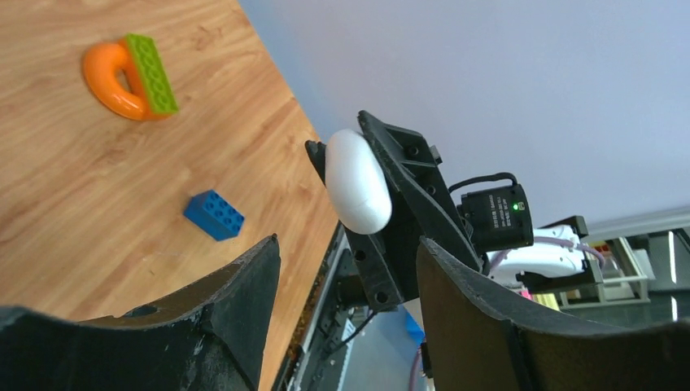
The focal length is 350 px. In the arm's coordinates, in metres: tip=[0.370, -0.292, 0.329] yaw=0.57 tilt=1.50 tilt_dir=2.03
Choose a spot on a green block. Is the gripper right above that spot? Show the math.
Green block: at (140, 44)
Where the gripper would land: (35, 321)
Error right in the picture ~ -0.032 m (as if seen from straight overhead; perspective puts the point's pixel right of the landing spot)
Error up in the picture ~ 0.308 m
Picture right, in the arm's axes = (cos(yaw), sin(yaw)) = (cos(0.57), sin(0.57)) = (0.842, 0.540)
Picture up, in the arm's axes = (-sin(yaw), cos(yaw)) = (-0.540, 0.842)
Move = error right * picture right + error up * picture up = -0.032 * (0.842, 0.540) + 0.308 * (-0.540, 0.842) = (-0.193, 0.242) m
Goal = tip + move = (0.370, -0.292) + (-0.193, 0.242) = (0.177, -0.050) m
Length of the move = sqrt((-0.193)**2 + 0.242**2) = 0.310 m
Lined up (within 0.02 m)? 0.310 >= 0.02, so no
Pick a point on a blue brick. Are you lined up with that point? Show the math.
Blue brick: at (209, 211)
Where the gripper would land: (35, 321)
Error right in the picture ~ 0.112 m
Error up in the picture ~ 0.149 m
Picture right, in the arm's axes = (cos(yaw), sin(yaw)) = (cos(0.57), sin(0.57)) = (0.842, 0.540)
Picture up, in the arm's axes = (-sin(yaw), cos(yaw)) = (-0.540, 0.842)
Move = error right * picture right + error up * picture up = 0.112 * (0.842, 0.540) + 0.149 * (-0.540, 0.842) = (0.014, 0.186) m
Goal = tip + move = (0.370, -0.292) + (0.014, 0.186) = (0.384, -0.106) m
Length of the move = sqrt(0.014**2 + 0.186**2) = 0.187 m
Lined up (within 0.02 m)? 0.187 >= 0.02, so no
